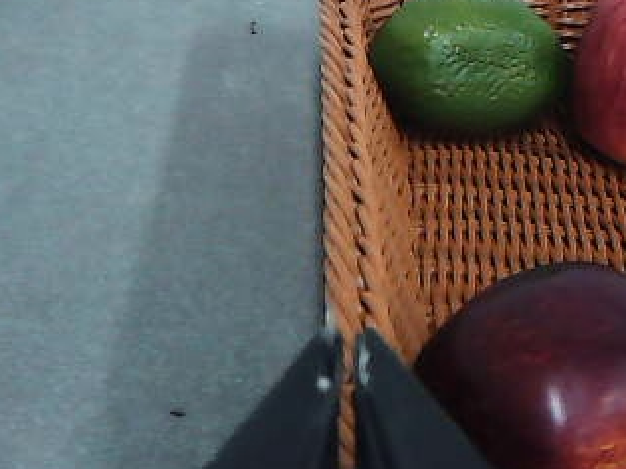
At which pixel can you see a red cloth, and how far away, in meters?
no red cloth in view
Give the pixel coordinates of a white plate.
not in frame
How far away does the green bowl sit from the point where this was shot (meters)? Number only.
not visible
What depth would a depth sensor at the camera report for the dark red fruit at (x=567, y=384) (meters)? Number only.
0.193
For the log: distance between the point at (x=155, y=339) and the point at (x=260, y=285) (meters)? Number only.
0.041
Point to a green fruit, then give the depth in meters.
(x=470, y=60), 0.336m
Under 0.2m from the camera, the basket at (x=343, y=127)?
no
